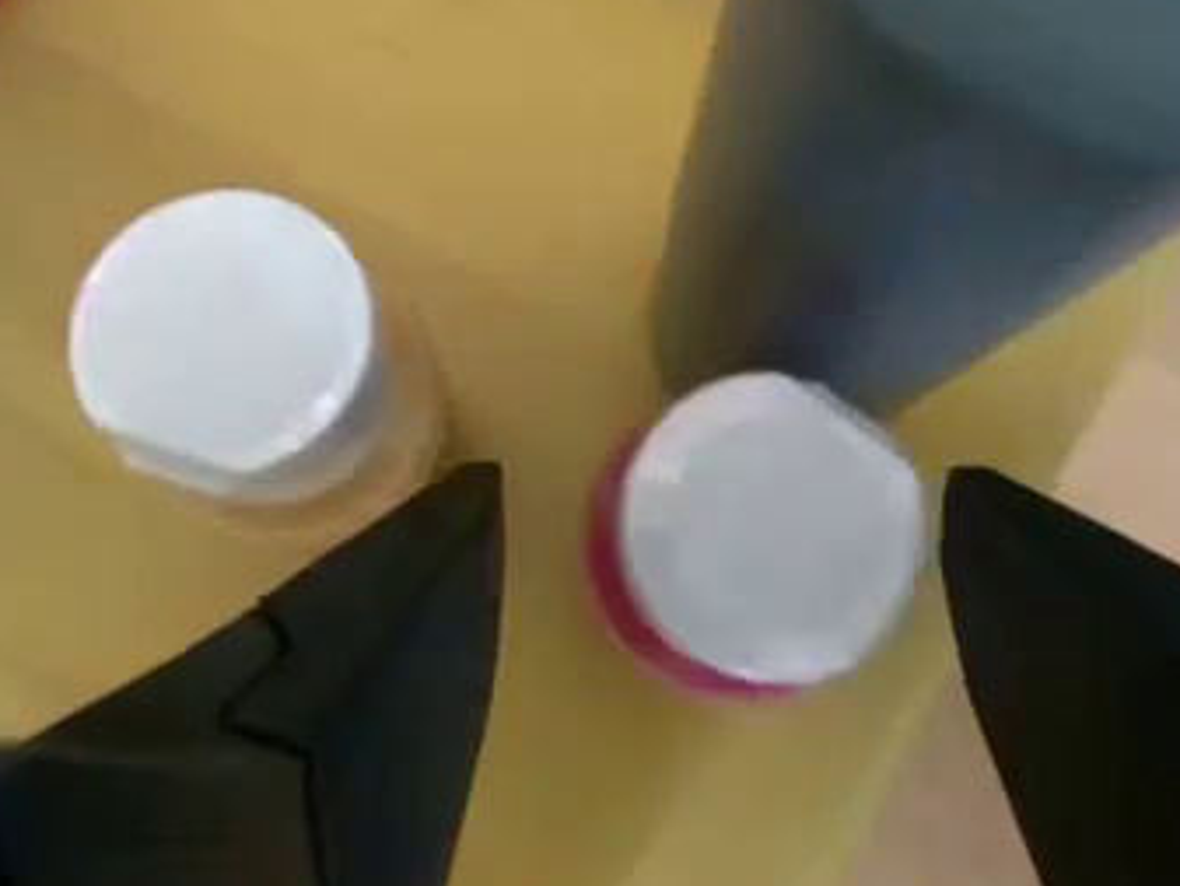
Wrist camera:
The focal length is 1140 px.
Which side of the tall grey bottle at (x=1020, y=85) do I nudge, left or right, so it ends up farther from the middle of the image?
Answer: left
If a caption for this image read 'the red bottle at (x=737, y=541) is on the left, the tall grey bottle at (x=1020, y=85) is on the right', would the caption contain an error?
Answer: no
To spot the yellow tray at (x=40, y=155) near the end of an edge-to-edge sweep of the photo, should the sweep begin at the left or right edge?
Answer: right
